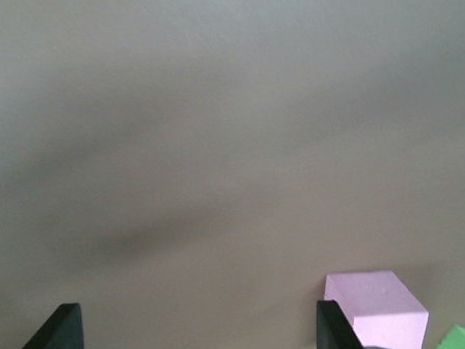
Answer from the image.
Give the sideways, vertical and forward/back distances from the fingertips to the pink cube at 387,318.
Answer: 13.6 centimeters right, then 7.9 centimeters down, then 13.3 centimeters forward
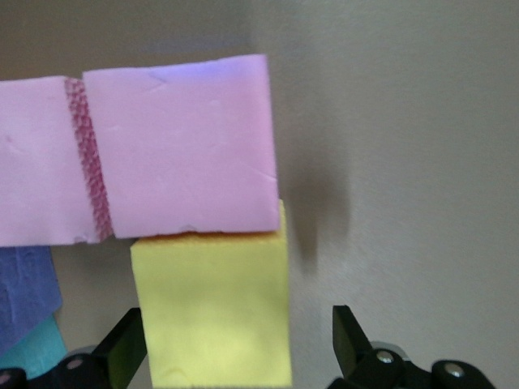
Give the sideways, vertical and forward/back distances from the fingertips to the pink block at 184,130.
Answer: 1.5 centimeters left, then 8.8 centimeters up, then 5.0 centimeters back
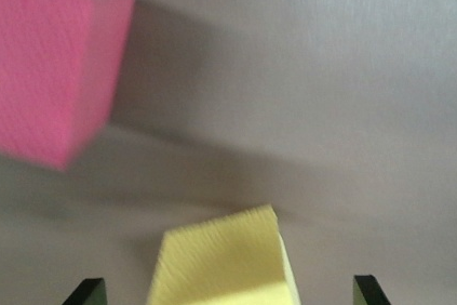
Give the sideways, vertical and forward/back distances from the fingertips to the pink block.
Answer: 6.4 centimeters left, then 9.1 centimeters up, then 2.5 centimeters back
